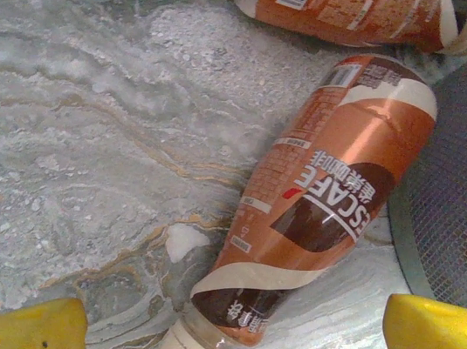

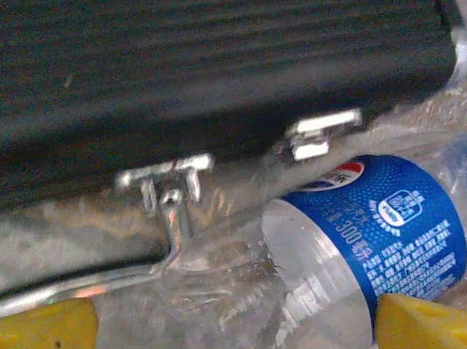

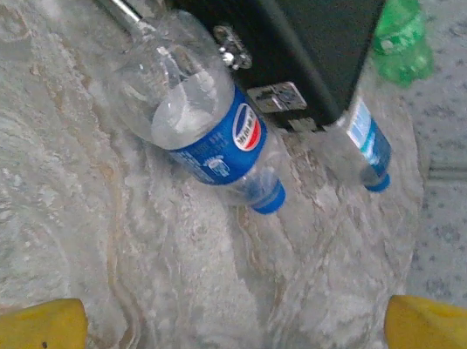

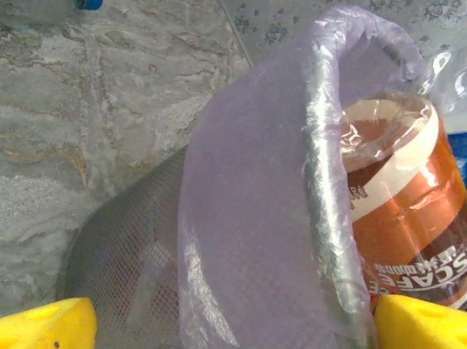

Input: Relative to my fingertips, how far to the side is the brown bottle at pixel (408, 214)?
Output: Right 0.068 metres
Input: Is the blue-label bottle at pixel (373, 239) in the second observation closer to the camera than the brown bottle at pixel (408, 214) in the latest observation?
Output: Yes
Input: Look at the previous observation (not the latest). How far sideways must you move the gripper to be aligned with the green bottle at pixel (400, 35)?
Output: Right 0.193 metres
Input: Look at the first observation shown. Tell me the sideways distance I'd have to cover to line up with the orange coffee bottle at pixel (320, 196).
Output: Right 0.034 metres
